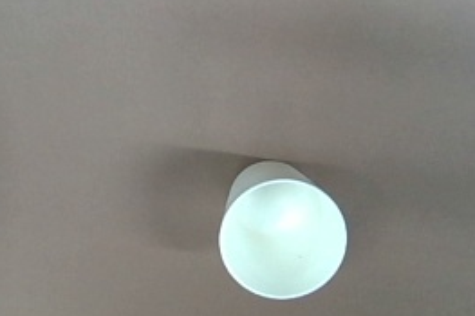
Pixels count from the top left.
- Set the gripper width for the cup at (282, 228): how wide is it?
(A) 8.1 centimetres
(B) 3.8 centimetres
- (A)
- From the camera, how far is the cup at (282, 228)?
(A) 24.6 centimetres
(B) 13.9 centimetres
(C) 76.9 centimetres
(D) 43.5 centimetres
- (D)
